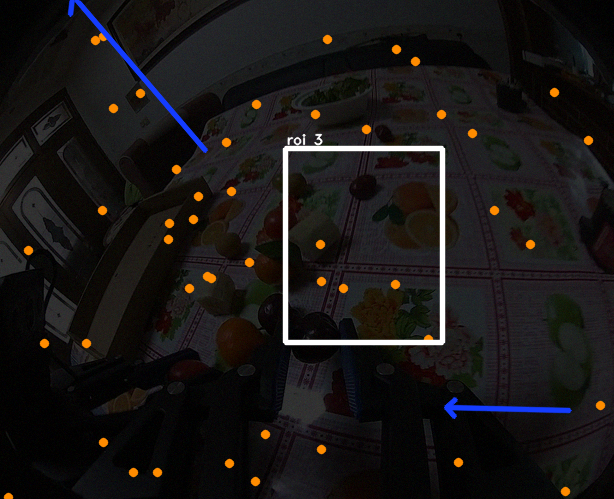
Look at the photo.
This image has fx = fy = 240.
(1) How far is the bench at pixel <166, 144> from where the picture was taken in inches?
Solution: 45.7
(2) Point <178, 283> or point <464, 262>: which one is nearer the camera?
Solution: point <464, 262>
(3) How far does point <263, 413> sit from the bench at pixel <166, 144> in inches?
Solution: 65.2
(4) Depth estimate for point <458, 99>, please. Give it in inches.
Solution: 12.4
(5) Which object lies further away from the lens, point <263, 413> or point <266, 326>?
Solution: point <266, 326>
